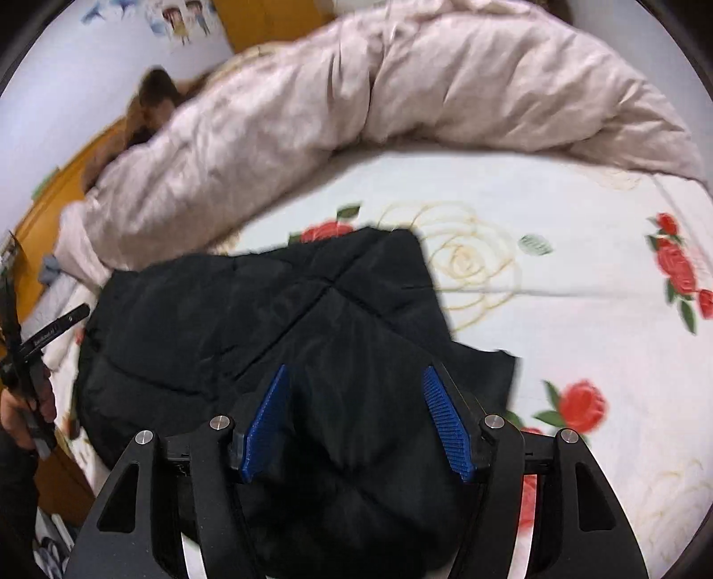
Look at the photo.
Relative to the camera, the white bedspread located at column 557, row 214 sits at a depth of 0.27 m.
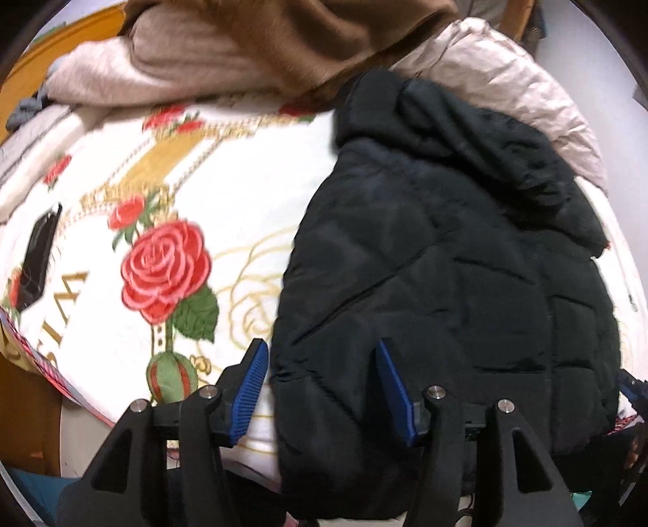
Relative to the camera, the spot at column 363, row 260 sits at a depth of 0.15 m.
